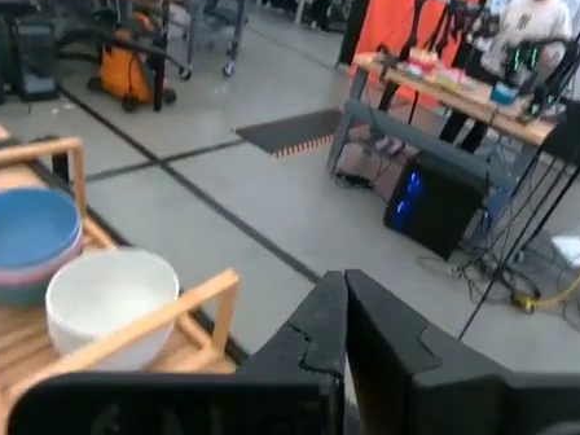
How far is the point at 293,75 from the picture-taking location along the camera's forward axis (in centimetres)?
470.3

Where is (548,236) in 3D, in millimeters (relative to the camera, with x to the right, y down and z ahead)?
(1745, 126, 2757)

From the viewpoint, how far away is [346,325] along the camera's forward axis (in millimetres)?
78

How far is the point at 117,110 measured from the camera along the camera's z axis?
3045mm

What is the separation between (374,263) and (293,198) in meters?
0.67

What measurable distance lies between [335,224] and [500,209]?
947 millimetres

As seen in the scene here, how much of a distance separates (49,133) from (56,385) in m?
2.99

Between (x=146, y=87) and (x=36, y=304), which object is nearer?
(x=36, y=304)

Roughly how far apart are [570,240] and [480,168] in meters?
0.97

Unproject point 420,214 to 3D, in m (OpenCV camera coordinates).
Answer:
(0.768, -0.019, 2.439)

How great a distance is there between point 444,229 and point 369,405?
2470mm

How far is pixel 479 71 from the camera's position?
9.376 ft

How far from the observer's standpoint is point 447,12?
2.64 m

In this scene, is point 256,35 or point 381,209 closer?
point 381,209

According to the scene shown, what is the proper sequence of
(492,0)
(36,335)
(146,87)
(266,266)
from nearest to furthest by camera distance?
(36,335), (266,266), (146,87), (492,0)

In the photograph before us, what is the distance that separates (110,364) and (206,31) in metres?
4.25

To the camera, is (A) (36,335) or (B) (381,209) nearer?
(A) (36,335)

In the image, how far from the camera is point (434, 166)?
7.686 feet

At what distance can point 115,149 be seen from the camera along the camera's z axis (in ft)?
8.57

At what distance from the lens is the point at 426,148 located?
251.2cm

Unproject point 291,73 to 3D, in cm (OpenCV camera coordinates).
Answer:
(2.7, -164.8, 475.0)

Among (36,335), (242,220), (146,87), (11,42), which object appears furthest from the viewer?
(146,87)

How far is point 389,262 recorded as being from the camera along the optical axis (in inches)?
90.63
